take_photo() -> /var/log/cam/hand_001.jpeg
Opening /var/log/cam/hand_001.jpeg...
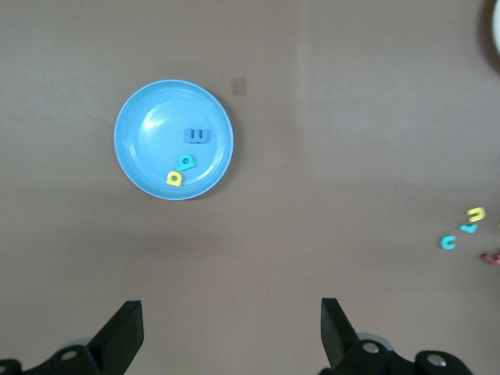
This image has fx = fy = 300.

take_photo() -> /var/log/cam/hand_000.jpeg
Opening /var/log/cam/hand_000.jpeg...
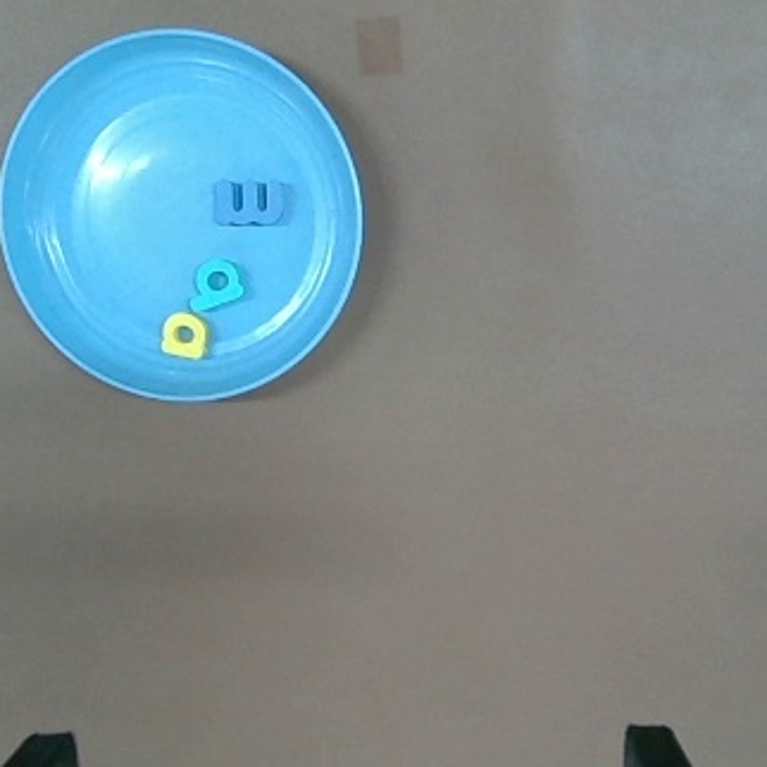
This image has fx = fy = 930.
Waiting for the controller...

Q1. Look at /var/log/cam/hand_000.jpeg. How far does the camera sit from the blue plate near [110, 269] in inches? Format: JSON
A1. {"value_in": 20.5}

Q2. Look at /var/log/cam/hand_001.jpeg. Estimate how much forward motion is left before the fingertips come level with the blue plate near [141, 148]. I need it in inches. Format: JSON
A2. {"value_in": 14.4}

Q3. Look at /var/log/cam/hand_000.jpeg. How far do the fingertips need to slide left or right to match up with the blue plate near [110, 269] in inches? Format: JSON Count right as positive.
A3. {"right_in": -6.4}

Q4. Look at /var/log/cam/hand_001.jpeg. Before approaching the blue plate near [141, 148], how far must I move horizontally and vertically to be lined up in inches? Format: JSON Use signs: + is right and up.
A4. {"right_in": -7.1, "up_in": 4.1}

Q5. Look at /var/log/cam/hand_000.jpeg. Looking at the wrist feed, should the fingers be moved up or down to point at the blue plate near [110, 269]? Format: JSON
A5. {"value": "up"}

